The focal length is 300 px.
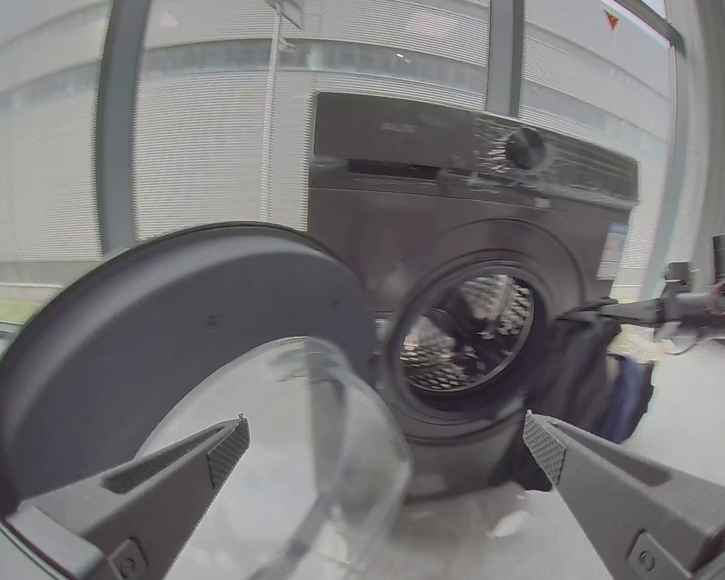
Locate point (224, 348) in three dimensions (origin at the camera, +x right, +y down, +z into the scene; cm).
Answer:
(-8.5, 3.6, 17.2)

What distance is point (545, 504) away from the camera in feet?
1.97

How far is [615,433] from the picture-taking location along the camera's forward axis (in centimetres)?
59.6

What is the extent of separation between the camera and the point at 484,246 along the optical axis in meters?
0.41

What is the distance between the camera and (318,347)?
264 mm

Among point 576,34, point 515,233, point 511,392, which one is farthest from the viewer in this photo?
point 576,34

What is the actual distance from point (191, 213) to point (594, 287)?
1.25m

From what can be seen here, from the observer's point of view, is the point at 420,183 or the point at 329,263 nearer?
the point at 329,263

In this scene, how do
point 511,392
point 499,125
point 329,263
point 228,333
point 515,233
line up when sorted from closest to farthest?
point 228,333 → point 329,263 → point 499,125 → point 515,233 → point 511,392

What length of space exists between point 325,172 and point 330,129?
5.3 centimetres

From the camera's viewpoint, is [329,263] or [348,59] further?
[348,59]

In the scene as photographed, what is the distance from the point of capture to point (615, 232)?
42.3 centimetres

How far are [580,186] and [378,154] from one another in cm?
32.6

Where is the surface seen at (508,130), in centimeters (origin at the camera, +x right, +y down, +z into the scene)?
(20.0, -21.9, 34.5)

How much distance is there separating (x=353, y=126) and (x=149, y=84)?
1.12 metres

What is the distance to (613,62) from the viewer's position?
88.5 cm

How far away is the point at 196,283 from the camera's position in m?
0.14

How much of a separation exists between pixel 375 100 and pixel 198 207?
942 millimetres

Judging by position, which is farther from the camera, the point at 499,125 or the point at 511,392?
the point at 511,392

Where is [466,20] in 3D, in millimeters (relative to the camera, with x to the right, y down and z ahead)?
(387, -1028, 820)

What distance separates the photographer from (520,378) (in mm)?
539

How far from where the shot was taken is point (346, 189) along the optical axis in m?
0.36

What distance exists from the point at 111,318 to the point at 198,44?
1.25 m
